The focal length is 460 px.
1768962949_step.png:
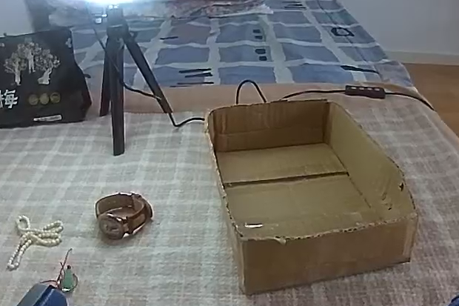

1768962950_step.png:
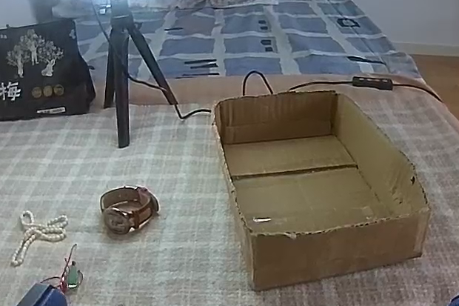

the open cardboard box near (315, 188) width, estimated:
19.1 cm
